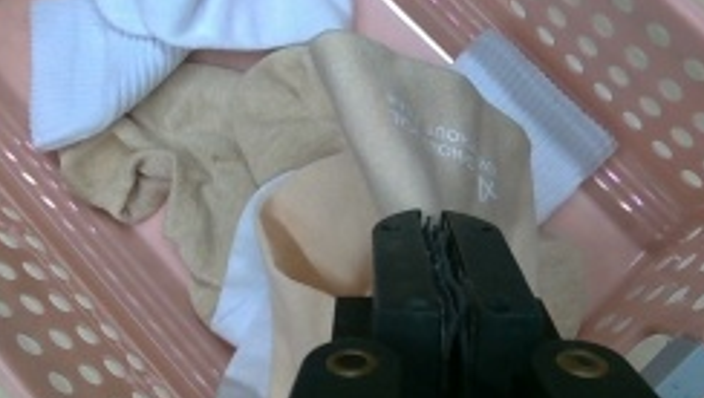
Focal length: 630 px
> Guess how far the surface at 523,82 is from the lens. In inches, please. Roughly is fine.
10 inches
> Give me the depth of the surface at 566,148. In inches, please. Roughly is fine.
10 inches
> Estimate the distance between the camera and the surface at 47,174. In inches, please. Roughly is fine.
10 inches
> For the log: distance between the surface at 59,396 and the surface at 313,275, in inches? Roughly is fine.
3 inches
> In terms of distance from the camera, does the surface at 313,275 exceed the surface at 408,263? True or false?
True
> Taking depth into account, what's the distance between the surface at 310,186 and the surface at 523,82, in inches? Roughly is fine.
4 inches
